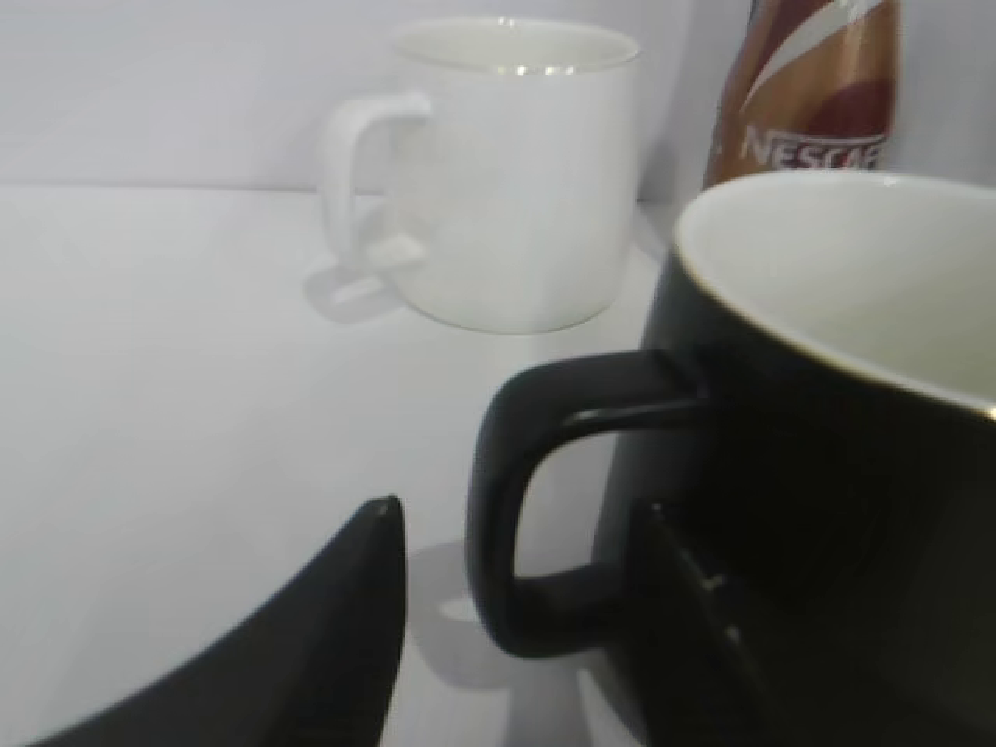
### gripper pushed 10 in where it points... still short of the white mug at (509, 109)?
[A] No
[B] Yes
[A]

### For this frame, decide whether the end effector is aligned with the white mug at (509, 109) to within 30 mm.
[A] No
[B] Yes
[A]

